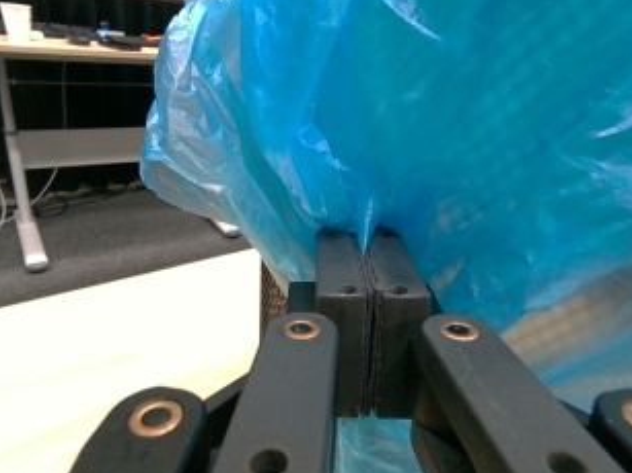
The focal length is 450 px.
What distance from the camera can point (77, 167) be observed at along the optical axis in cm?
210.6

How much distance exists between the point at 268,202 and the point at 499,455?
8.2 centimetres

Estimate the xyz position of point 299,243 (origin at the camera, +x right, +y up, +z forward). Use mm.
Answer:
(-4, -2, 121)

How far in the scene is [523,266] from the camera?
0.355 feet

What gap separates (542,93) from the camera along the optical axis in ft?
0.310

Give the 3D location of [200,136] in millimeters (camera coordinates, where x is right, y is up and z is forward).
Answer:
(-30, 26, 115)

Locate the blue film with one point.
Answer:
(540, 147)

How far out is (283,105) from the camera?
0.102 meters

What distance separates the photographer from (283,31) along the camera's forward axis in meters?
0.098

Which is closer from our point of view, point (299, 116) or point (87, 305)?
point (299, 116)

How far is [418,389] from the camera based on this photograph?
0.261 ft

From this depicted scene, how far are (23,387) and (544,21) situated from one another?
0.368 metres

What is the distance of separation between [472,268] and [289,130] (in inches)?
2.29

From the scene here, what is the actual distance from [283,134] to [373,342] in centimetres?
5.2

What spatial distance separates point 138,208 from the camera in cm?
212.8

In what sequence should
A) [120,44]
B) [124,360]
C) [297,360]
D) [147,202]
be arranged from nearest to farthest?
[297,360]
[124,360]
[120,44]
[147,202]

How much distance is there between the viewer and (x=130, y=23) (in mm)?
1978

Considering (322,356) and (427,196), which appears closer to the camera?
(322,356)
